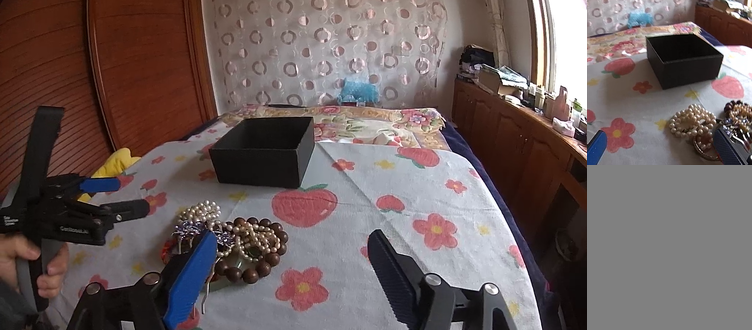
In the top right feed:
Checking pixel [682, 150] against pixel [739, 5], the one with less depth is pixel [682, 150].
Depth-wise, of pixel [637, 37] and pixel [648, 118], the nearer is pixel [648, 118].
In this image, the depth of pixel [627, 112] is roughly 0.20 meters.
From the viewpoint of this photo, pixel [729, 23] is 1.48 meters away.
